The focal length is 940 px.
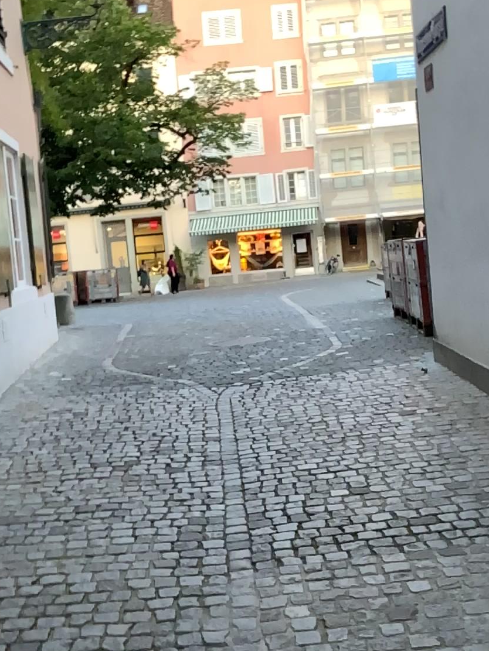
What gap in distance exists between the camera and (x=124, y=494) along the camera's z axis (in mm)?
4631

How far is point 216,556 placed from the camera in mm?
3714

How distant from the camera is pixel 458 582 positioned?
128 inches

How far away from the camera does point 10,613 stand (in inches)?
130

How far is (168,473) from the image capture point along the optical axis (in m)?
4.99
